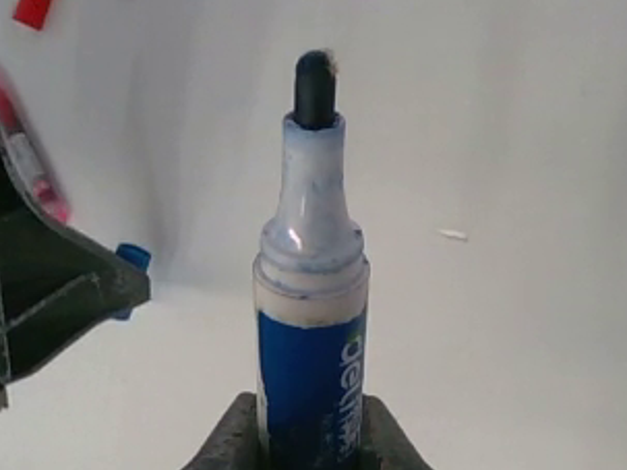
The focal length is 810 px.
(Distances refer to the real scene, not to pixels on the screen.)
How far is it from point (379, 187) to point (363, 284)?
211 millimetres

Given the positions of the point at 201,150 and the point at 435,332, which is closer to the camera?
the point at 435,332

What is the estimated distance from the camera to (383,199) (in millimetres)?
310

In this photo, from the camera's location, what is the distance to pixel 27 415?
403 millimetres

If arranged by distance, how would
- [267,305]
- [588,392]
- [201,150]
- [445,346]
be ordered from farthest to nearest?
[201,150] > [445,346] > [588,392] > [267,305]

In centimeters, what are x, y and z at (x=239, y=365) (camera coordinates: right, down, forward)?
(-3.1, 5.5, 33.5)

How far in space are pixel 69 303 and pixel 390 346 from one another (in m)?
0.122

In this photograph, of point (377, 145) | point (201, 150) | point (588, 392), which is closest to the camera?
point (588, 392)

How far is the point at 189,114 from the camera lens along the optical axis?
0.372m

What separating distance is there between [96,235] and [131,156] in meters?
0.042

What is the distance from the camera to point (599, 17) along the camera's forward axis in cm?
27.7

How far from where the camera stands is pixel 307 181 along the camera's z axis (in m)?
0.095

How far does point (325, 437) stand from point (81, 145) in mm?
329

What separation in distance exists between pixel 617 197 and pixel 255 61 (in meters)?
0.167

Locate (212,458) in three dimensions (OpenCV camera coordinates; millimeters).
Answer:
(-14, 30, 106)

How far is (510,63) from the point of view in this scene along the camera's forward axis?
11.46 inches

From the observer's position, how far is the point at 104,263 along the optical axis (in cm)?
31.4

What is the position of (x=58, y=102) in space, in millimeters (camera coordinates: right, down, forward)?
(-131, -67, 425)

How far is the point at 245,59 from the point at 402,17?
0.076 meters

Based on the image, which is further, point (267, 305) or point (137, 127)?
point (137, 127)

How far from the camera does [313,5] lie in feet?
1.127

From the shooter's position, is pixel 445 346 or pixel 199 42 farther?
pixel 199 42

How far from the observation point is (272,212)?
33.8 centimetres
